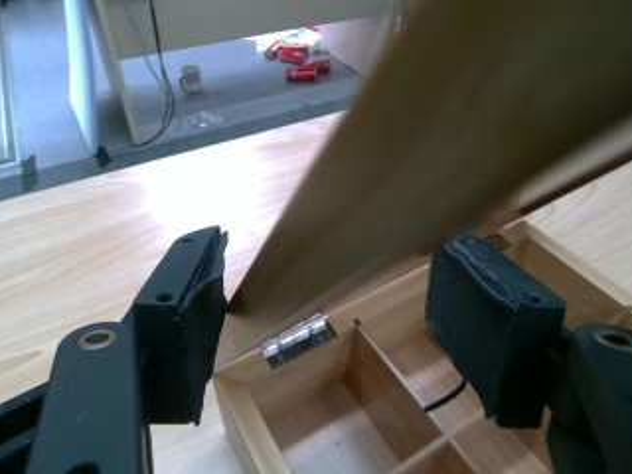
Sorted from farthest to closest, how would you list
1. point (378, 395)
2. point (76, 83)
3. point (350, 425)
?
point (76, 83), point (350, 425), point (378, 395)

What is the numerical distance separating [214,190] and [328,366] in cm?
24.2

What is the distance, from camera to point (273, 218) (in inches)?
15.68

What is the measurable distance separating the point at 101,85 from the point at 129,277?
1759 millimetres

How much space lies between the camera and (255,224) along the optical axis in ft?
1.283

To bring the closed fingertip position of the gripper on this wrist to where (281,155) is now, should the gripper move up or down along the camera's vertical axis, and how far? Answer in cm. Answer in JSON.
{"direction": "up", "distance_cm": 9.8}

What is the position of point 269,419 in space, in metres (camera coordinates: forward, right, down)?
(0.250, -0.028, 0.108)

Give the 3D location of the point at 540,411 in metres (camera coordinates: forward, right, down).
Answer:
(0.076, 0.039, 0.030)

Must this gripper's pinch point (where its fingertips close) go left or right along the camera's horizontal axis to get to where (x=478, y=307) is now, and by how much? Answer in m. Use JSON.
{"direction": "right", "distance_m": 0.027}

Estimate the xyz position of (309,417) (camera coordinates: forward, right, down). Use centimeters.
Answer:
(26.0, -0.5, 11.0)

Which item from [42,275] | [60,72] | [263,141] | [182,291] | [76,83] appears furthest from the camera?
[60,72]

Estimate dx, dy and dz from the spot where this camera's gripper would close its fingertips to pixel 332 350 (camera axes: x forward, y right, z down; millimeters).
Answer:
(121, 6, 55)

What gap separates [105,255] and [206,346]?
0.314 metres

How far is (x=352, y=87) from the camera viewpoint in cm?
209.2

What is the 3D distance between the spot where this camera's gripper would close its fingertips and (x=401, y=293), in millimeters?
143

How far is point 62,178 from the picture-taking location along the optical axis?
147.3 cm

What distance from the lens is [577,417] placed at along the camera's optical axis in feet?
0.218

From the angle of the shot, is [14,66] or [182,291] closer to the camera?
[182,291]

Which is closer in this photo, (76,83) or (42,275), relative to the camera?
(42,275)

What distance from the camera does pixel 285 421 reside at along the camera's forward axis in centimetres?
25.7

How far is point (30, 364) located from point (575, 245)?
44.6 centimetres

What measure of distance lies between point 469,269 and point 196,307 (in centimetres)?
5.2

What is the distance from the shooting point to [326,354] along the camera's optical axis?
23.5 centimetres

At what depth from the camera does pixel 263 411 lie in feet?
0.781

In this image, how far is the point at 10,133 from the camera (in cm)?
165.9

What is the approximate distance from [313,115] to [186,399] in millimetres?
1894

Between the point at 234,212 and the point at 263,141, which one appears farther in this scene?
the point at 263,141
